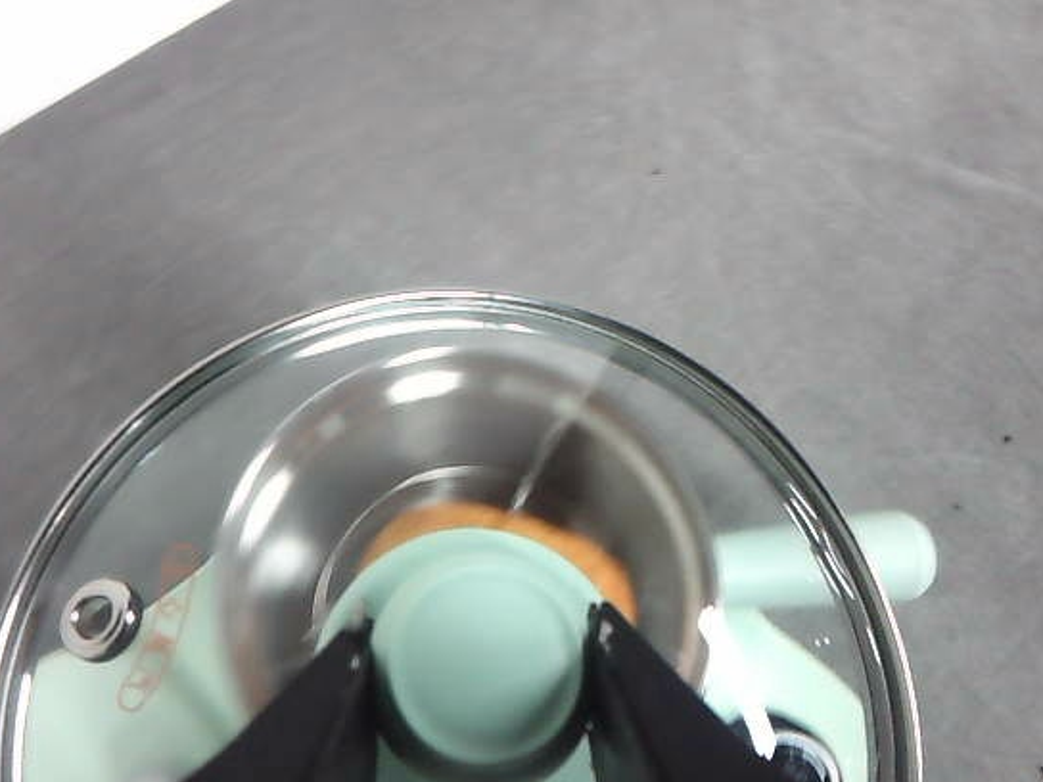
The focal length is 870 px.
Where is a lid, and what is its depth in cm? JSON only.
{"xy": [397, 447], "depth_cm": 18.0}
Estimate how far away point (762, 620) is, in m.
0.231
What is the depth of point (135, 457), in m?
0.165
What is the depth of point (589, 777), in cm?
12.0
